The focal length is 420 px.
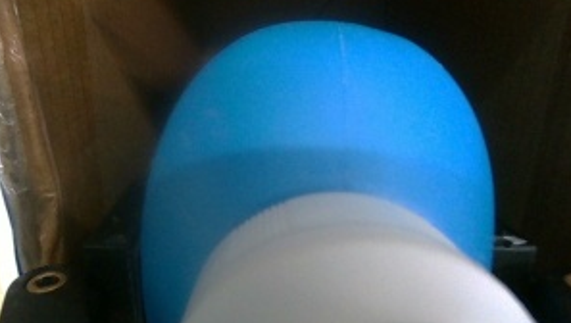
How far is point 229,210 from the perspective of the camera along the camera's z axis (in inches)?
3.23

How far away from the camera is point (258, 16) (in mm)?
217

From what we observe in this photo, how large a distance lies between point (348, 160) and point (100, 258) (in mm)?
55

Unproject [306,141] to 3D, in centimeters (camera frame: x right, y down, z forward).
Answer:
(0.4, -0.4, 8.2)

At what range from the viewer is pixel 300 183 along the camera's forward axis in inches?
3.18

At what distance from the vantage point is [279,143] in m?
0.08

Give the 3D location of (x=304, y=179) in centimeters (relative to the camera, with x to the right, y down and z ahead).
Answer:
(0.3, 0.4, 8.1)

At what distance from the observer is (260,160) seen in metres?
0.08

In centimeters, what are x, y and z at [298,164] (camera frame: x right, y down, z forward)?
(0.2, 0.1, 8.1)

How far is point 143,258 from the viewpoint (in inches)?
3.48

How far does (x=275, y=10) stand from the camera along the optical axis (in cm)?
21.6

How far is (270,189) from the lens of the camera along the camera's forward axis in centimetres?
8.1

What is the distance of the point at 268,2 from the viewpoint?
0.21m
